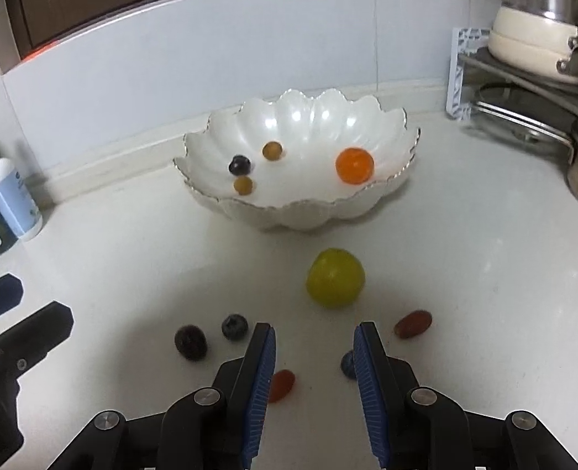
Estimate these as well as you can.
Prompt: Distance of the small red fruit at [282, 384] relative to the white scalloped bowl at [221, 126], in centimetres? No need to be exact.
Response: About 36 centimeters apart.

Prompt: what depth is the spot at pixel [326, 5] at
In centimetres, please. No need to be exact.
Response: The spot at pixel [326, 5] sits about 42 centimeters away.

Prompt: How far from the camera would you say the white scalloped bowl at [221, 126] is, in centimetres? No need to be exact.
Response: 46 centimeters.

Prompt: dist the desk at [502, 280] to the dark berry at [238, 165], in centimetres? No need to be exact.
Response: About 33 centimeters.

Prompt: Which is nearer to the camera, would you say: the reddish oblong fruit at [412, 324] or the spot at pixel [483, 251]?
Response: The reddish oblong fruit at [412, 324].

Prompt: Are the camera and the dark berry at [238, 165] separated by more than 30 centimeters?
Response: yes

